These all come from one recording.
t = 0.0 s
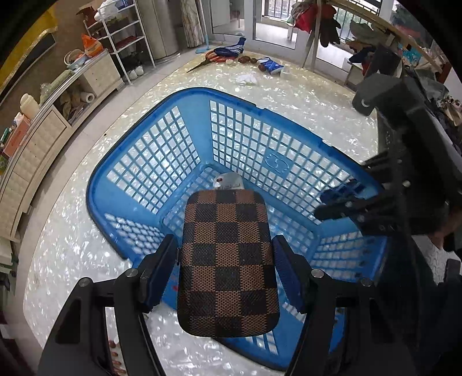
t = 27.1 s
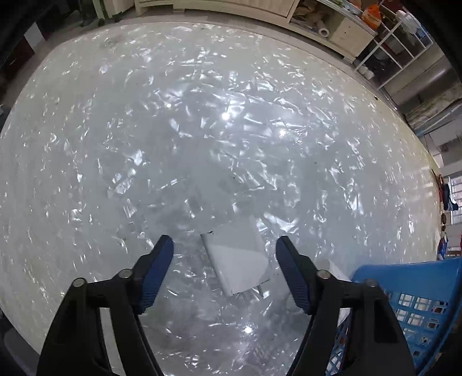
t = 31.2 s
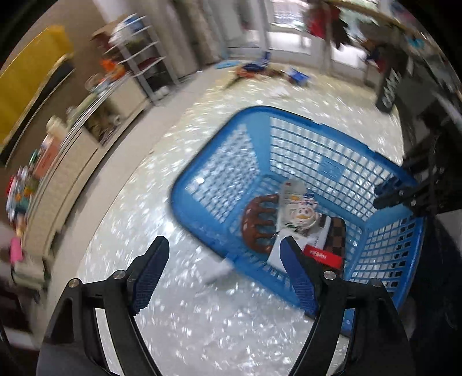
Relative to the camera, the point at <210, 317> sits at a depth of 0.238 meters.
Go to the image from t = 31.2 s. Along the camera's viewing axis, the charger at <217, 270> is 0.244 meters out.
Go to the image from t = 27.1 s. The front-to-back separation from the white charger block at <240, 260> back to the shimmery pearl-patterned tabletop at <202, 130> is 0.039 meters.
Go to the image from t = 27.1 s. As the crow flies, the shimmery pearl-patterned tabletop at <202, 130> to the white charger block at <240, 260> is 0.109 meters.
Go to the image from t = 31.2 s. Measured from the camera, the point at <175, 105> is 1.390 meters away.
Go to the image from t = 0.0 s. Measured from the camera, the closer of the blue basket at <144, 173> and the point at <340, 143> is the blue basket at <144, 173>.
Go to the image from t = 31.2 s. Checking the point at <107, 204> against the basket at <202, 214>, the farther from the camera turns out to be the point at <107, 204>.
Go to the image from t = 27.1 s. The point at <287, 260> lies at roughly 0.093 meters from the camera.
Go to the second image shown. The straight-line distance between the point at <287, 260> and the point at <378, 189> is 0.182 meters.
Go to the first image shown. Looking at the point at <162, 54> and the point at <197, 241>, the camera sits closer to the point at <197, 241>.
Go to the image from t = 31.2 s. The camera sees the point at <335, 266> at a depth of 0.184 meters.
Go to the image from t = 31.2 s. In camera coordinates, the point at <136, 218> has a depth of 0.359 meters.
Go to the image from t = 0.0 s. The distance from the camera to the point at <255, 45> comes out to 1.452 meters.
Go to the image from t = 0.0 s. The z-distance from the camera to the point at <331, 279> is 0.066 meters.
